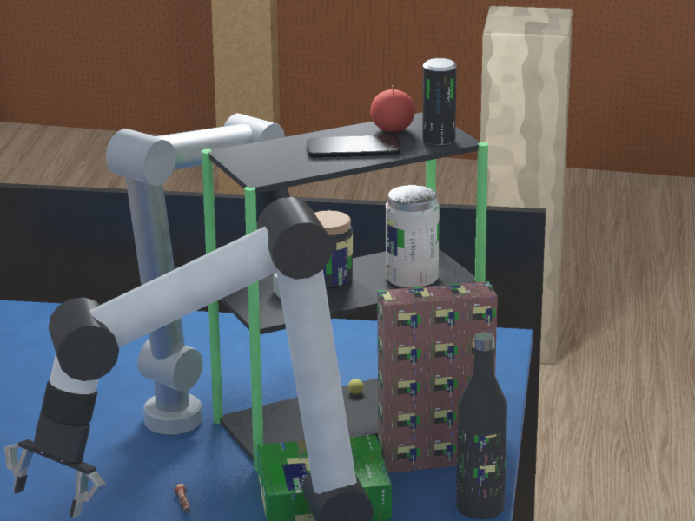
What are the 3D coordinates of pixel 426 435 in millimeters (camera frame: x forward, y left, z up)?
(3062, -127, -284)

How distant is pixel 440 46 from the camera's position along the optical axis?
19.388 ft

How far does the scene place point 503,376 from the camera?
3.378m

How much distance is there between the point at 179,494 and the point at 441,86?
2.526 ft

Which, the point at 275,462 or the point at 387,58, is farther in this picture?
the point at 387,58

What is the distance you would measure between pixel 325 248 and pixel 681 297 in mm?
2687

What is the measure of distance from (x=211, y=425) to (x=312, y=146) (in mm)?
536

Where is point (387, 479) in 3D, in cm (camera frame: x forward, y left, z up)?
(293.6, -6.3, -34.1)

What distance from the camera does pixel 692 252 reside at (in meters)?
5.379

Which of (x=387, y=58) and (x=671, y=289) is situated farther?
(x=387, y=58)

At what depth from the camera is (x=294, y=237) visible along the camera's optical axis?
257.6 centimetres

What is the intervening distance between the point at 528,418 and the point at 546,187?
0.899m

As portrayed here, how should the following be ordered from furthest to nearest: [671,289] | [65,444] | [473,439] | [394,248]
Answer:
[671,289] → [394,248] → [473,439] → [65,444]

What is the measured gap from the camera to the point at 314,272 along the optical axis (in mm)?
2606

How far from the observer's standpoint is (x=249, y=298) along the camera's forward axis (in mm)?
2960

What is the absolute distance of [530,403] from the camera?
12.495 feet

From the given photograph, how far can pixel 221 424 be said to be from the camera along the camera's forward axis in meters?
3.224
